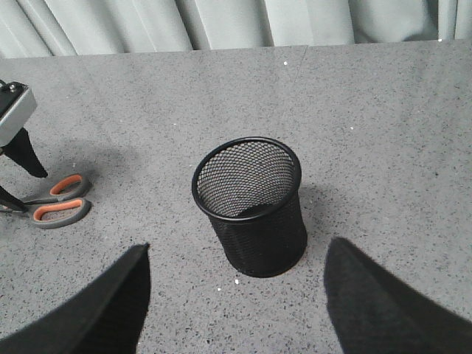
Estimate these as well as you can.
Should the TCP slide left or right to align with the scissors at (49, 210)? The answer is left.
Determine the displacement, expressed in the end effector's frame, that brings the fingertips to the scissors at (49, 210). Shift 0.227 m to the left, 0.132 m down and 0.303 m forward.
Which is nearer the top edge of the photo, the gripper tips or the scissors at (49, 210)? The scissors at (49, 210) is closer to the top edge than the gripper tips.
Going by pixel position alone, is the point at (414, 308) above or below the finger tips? The point at (414, 308) appears below the finger tips in the image.
